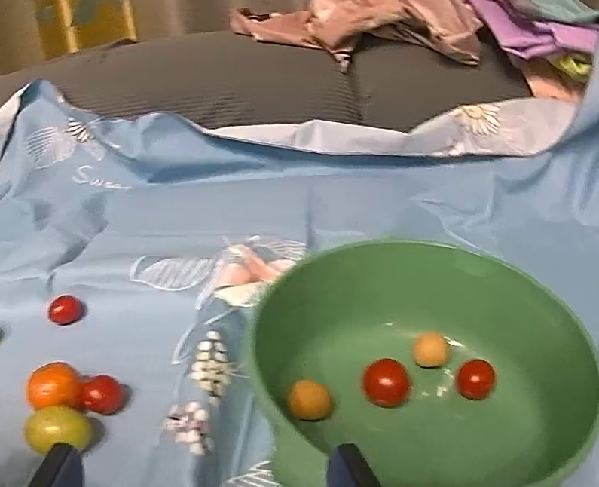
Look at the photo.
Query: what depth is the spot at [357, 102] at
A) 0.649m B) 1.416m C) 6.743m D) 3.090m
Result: A
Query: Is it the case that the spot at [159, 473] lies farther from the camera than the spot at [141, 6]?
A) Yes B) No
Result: B
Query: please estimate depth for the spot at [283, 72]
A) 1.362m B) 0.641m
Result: B
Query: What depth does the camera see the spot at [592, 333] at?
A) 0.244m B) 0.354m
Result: B
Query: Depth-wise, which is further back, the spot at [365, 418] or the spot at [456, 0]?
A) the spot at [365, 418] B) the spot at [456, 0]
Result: B
